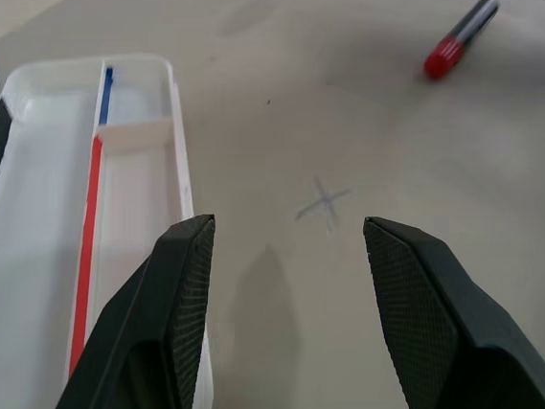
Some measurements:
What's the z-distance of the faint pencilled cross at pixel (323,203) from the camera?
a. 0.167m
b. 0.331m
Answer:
a
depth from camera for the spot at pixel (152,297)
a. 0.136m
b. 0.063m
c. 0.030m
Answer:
b
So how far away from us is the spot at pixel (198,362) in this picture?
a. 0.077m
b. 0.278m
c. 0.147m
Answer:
a
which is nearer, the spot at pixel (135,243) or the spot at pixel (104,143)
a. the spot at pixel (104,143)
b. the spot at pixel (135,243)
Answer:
b
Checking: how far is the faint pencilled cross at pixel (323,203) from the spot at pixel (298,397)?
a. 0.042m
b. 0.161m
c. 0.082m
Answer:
c
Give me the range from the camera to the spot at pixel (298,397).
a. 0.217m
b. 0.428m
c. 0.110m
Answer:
c
